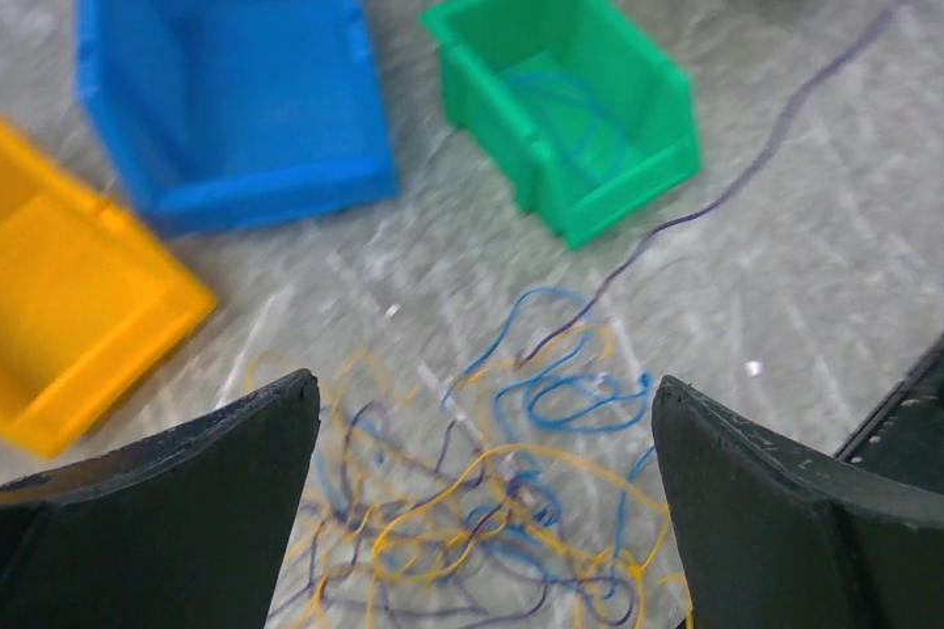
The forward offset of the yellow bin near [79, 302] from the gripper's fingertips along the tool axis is 15.1 cm.
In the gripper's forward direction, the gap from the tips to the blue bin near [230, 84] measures 32.9 cm.
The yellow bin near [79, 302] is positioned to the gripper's left.
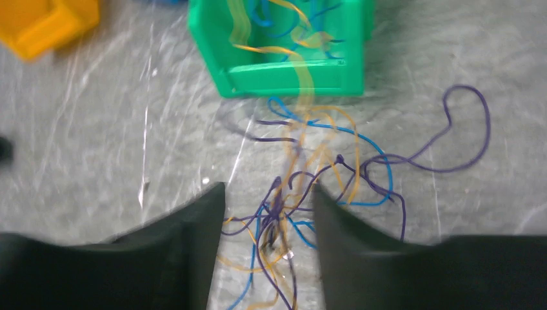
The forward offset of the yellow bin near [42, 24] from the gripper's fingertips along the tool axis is 24.7 cm.
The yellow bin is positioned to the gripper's left.
